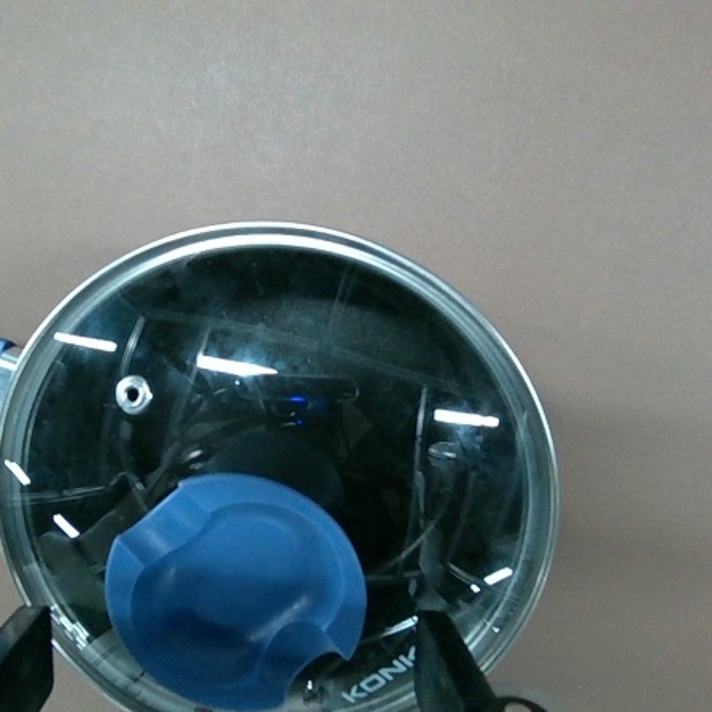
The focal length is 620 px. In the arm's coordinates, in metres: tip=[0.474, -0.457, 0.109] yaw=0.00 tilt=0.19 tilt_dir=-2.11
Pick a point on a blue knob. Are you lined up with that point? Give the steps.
Blue knob: pixel (239, 587)
Spot straight below the gripper: (236, 621)
Error right in the image ≈ 0.004 m
Error up in the image ≈ 0.020 m
Image right, in the arm's axes = (cos(yaw), sin(yaw)) = (cos(0.00), sin(0.00)) = (1.000, 0.000)
Image up, in the arm's axes = (-sin(yaw), cos(yaw)) = (0.000, 1.000)
Move = error right · image right + error up · image up = 0.004 · (1.000, 0.000) + 0.020 · (0.000, 1.000) = (0.004, 0.020) m
Target = tip + move = (0.474, -0.457) + (0.004, 0.020) = (0.478, -0.437) m
Length of the move = √(0.004² + 0.020²) = 0.02040 m
Lined up (within 0.02 m)? 0.02040 ≥ 0.02, so no
